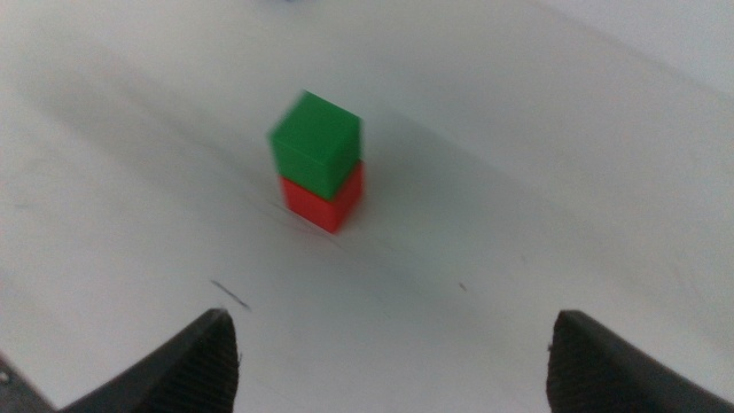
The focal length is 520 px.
The arm's lateral step to align the jaws with the small matte red cube at [327, 212] is thirty-nine millimetres to the left.
The gap between the jaw tips and the green cube at [314, 137] is about two hundred seventy-six millimetres.
Measured along the approach axis, the fingertips are short of the small matte red cube at [327, 212] by two hundred ninety-nine millimetres.
